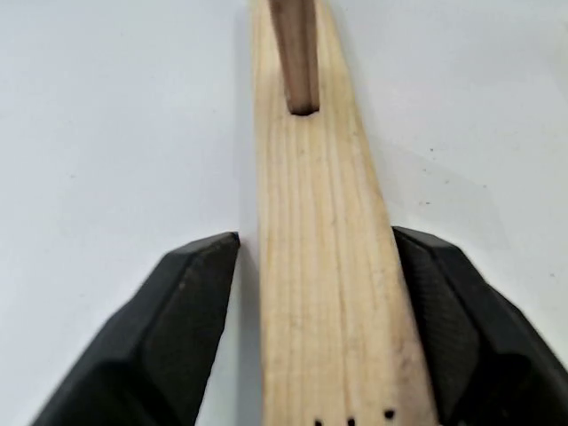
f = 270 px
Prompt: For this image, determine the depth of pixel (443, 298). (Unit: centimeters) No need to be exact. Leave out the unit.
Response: 6

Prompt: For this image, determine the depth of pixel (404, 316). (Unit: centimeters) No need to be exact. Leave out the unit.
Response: 7

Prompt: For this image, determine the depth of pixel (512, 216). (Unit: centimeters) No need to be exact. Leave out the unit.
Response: 10

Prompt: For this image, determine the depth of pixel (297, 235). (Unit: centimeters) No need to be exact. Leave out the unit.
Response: 8

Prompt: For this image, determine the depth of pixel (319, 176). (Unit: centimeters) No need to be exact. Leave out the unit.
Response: 9

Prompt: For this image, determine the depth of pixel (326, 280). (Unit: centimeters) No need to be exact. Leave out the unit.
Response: 7

